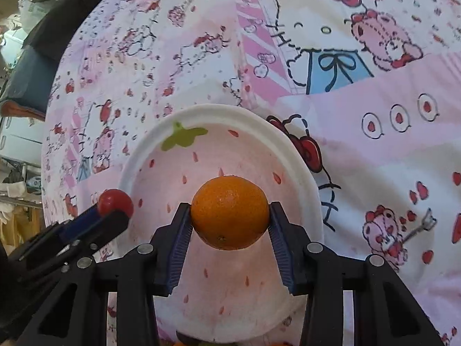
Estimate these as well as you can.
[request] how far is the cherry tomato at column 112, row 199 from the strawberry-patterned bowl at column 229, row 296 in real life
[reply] Around 0.125 m, point to point.
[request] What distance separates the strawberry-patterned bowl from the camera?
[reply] Estimated at 0.149 m.
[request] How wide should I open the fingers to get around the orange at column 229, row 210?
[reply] The orange at column 229, row 210: about 0.041 m.
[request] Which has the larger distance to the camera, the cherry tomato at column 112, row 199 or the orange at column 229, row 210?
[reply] The cherry tomato lies farther out.
